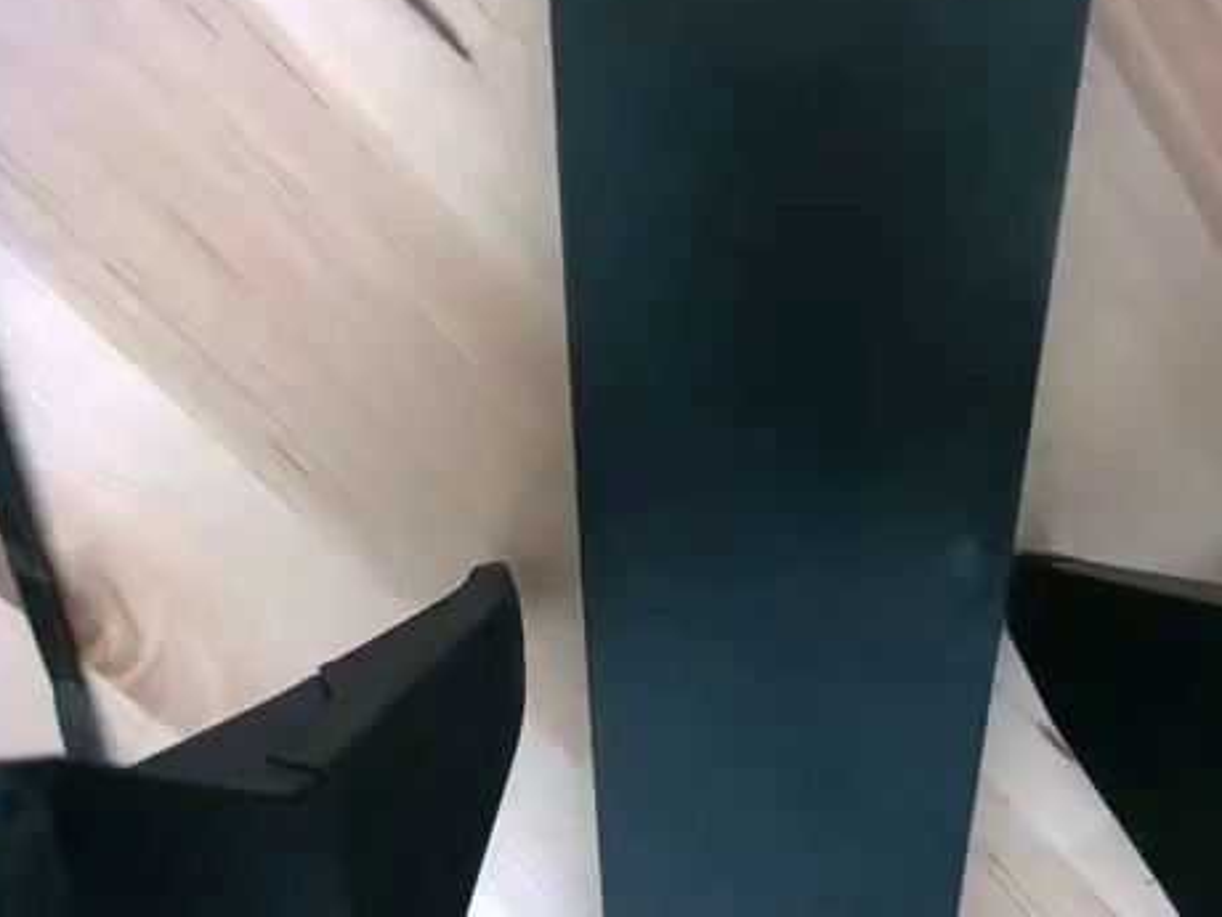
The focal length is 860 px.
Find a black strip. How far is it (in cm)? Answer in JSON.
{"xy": [816, 104], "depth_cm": 8.2}
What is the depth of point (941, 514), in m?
0.095
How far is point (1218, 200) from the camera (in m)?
0.092
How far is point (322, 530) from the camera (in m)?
0.107
